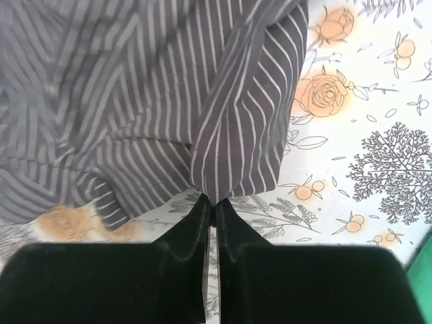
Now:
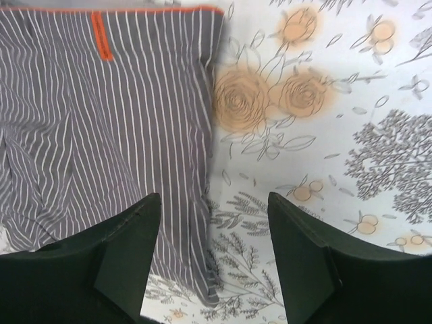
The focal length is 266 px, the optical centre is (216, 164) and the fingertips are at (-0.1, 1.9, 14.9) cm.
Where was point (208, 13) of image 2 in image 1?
out of view
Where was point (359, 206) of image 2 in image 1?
[352, 206]
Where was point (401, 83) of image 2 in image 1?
[410, 99]
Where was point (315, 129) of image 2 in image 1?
[329, 131]
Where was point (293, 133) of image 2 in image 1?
[307, 132]
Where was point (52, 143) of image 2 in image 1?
out of view
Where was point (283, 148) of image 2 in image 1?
[295, 146]
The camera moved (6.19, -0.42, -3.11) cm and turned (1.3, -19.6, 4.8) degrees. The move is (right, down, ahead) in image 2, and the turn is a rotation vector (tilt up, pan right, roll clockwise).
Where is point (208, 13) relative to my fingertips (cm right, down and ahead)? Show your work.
In image 1: out of view, so can't triangulate
Depth ~ 16.4 cm
Right of the camera = (x - centre x) * depth / focal length = (208 - 216) * 16.4 / 266 = -0.5 cm
Down from the camera = (y - centre y) * depth / focal length = (13 - 164) * 16.4 / 266 = -9.3 cm
From the fingertips = (right, down, depth) - fingertips = (-0.5, -9.3, 16.4) - (-0.1, 1.9, 14.9) = (-0.4, -11.2, 1.5) cm
Is that point where the fingertips would close? no
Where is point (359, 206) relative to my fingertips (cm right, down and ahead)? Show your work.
In image 1: (352, 206)
Lens distortion: small
Corrected for the turn = (352, 206) rotated by (-1.3, 19.6, -4.8) degrees = (504, 206)
Parallax in x = 504 - 359 = 145 px
Pixels from centre = 504 - 216 = 288 px
Depth = (focal length * move right - pixels from centre * move ahead) / parallax = (266 * 6.19 - 288 * (-3.11)) / 145 = (1646.54 - (-895.68)) / 145 = 2542.22 / 145 = 17.5 cm
Right of the camera = (x - centre x) * depth / focal length = (359 - 216) * 17.5 / 266 = 9.4 cm
Down from the camera = (y - centre y) * depth / focal length = (206 - 164) * 17.5 / 266 = 2.8 cm
From the fingertips = (right, down, depth) - fingertips = (9.4, 2.8, 17.5) - (-0.1, 1.9, 14.9) = (9.5, 0.9, 2.6) cm
Is that point where the fingertips would close? no
